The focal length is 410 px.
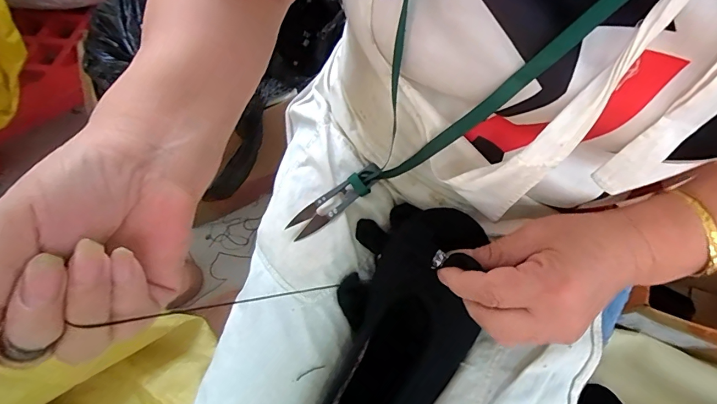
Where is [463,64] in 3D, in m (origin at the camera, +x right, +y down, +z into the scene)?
(0.056, -0.073, 0.220)

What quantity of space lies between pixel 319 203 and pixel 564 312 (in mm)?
216

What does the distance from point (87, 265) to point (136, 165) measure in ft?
0.164

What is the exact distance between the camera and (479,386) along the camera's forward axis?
0.317 meters

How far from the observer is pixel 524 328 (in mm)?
256

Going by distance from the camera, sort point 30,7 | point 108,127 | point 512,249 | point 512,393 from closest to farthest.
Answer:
1. point 108,127
2. point 512,249
3. point 512,393
4. point 30,7

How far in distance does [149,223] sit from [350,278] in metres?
0.192

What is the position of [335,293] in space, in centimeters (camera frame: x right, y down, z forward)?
(-1.9, 7.7, 34.8)

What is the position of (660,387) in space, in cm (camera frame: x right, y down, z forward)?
(51.4, 31.5, 70.5)

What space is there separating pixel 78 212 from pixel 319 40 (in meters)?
0.658

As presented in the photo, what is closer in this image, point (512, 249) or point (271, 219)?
point (512, 249)

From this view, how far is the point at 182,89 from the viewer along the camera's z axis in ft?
0.732

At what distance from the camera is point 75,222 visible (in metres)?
0.169

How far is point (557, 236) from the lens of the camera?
0.876 feet

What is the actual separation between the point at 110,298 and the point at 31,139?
976 mm

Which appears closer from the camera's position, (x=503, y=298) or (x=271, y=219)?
(x=503, y=298)

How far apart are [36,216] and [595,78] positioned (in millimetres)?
246

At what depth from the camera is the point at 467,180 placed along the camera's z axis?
26.1 centimetres

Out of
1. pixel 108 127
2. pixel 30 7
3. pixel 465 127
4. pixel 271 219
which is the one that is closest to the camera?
pixel 108 127

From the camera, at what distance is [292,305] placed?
34.0cm

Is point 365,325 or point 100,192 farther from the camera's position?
point 365,325

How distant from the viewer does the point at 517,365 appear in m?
0.322

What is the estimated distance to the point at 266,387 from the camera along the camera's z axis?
0.312m
